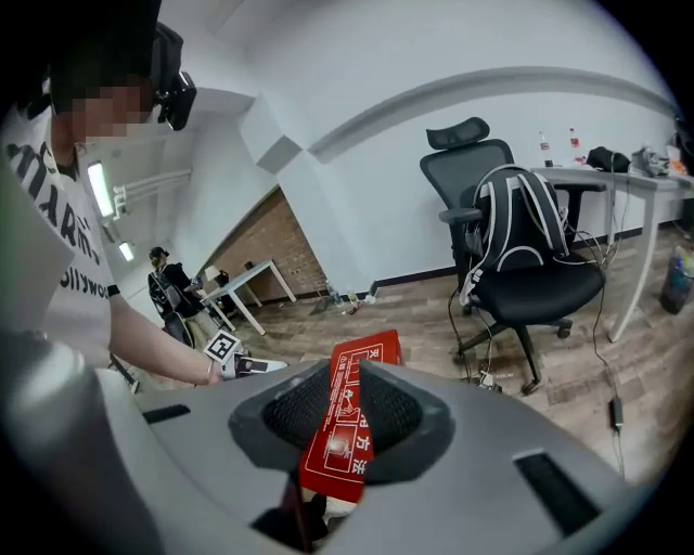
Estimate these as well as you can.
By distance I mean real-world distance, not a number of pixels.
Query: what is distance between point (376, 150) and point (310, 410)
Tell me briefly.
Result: roughly 1.53 meters
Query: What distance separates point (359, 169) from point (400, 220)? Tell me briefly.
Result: Around 0.56 meters.
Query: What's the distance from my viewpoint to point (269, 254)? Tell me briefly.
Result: The camera is 2.23 meters from point (269, 254).
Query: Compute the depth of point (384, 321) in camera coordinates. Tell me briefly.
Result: About 1.27 meters.
